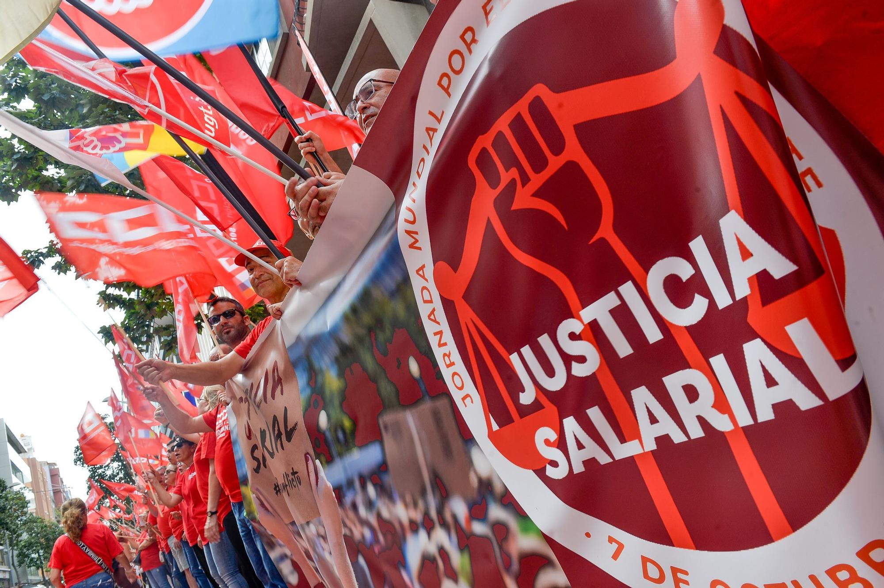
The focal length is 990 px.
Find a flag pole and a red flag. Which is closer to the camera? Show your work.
Flag pole: at (158, 111), depth ≈ 343.0 cm
Red flag: at (133, 90), depth ≈ 398.7 cm
Compare the depths: 343.0 < 398.7
Closer: flag pole
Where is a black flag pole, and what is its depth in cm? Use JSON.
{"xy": [203, 167], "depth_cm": 440.8}
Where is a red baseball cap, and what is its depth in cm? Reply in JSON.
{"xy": [258, 248], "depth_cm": 428.4}
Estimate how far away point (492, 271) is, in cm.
232.5
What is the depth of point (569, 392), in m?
2.197
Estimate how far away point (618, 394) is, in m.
2.128
